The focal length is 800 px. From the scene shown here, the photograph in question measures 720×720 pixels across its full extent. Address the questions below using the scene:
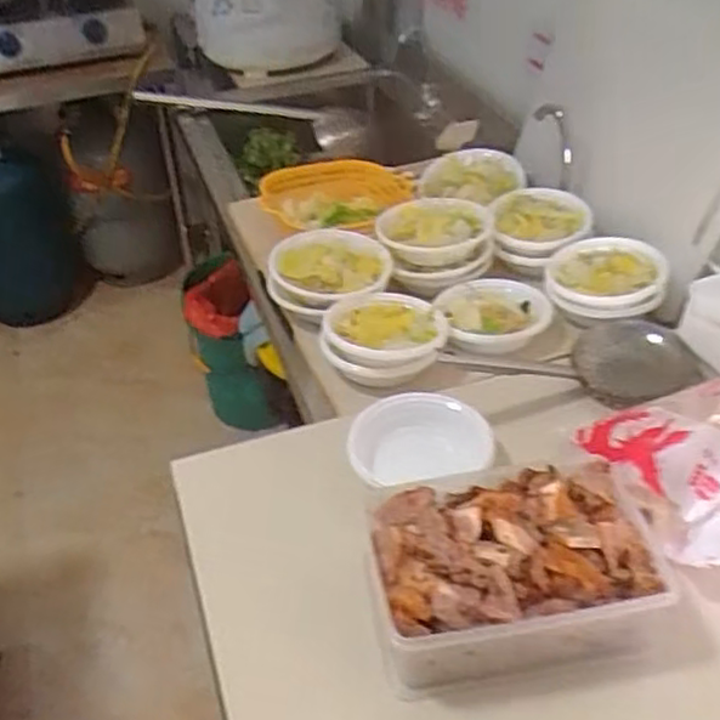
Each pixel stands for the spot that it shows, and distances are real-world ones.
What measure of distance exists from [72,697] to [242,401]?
28.84 inches

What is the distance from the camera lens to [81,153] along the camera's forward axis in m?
2.136

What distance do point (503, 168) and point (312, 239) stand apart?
361mm

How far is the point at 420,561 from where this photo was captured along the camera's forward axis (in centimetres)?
69.6

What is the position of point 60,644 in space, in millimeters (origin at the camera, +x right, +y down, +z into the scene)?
(-611, 579, 1624)

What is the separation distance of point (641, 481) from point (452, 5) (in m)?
1.306

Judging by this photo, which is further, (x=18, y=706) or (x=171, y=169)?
(x=171, y=169)

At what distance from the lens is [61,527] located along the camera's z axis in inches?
71.30

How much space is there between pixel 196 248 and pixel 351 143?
0.857 metres

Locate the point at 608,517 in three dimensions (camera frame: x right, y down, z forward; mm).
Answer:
(225, 143, 727)

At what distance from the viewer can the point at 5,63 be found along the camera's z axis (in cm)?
193.9

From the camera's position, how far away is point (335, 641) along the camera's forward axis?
754 mm

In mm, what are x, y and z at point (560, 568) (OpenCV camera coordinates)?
(176, 183, 706)

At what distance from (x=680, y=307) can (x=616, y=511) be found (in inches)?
16.24

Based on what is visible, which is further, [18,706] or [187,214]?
[187,214]

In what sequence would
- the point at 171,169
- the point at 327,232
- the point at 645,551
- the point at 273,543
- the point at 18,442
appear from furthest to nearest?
the point at 171,169
the point at 18,442
the point at 327,232
the point at 273,543
the point at 645,551

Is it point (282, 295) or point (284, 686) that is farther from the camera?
point (282, 295)

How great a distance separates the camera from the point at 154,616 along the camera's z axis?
1645 mm

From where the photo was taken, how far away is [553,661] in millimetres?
700

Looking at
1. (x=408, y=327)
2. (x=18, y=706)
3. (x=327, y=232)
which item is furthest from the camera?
(x=18, y=706)

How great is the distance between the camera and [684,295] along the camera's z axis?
1015 mm

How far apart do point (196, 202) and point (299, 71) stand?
0.699 meters

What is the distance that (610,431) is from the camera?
867 mm
